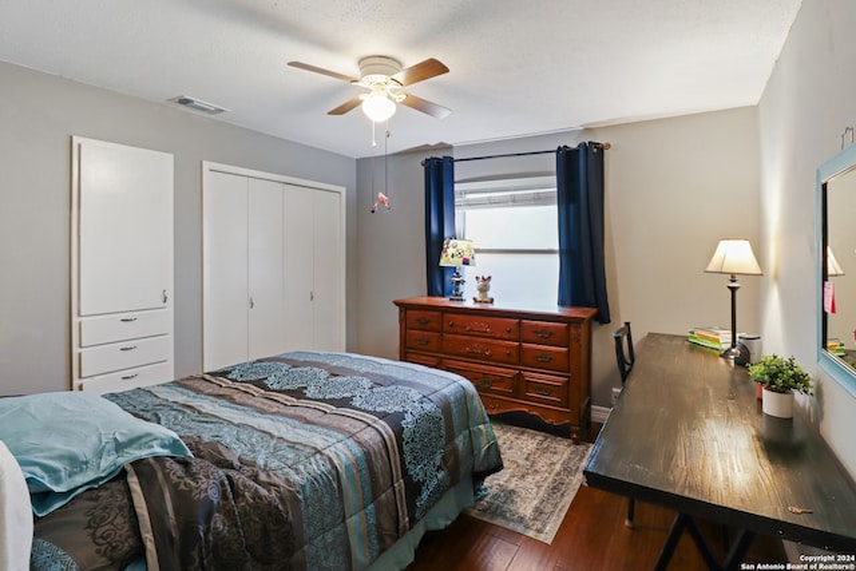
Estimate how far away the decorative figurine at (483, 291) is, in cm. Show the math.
Edges: (483, 275), (483, 303)
Real span ≈ 24.5 cm
Span in pixels = 303 - 275 = 28 px
Focal length ≈ 430 px
Distance from the camera = focal length * real span / span in pixels = 430 * 24.5 / 28 = 376.2 cm
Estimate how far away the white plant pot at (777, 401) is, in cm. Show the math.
Edges: (761, 402), (793, 402)
Real span ≈ 11.6 cm
Span in pixels = 793 - 761 = 32 px
Distance from the camera = focal length * real span / span in pixels = 430 * 11.6 / 32 = 155.9 cm
